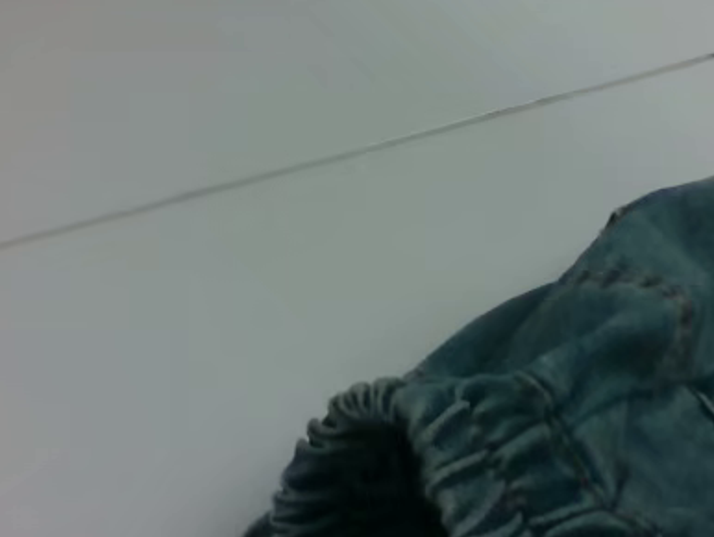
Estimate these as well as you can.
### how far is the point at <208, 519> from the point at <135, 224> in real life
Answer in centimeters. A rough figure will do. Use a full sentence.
The segment joining the point at <135, 224> and the point at <208, 519> has a length of 15 centimeters.

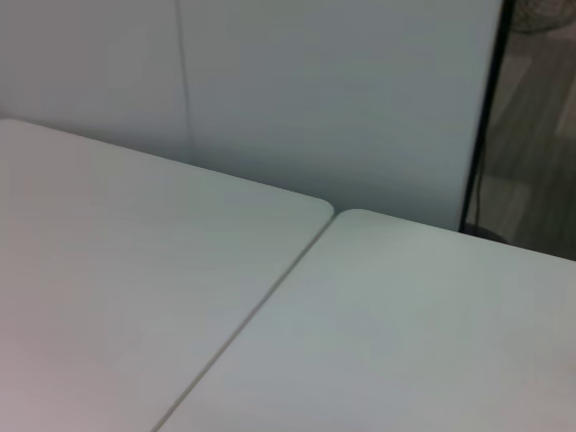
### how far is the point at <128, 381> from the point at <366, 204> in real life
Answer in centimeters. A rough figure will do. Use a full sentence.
The segment joining the point at <366, 204> and the point at <128, 381> has a length of 39 centimeters.

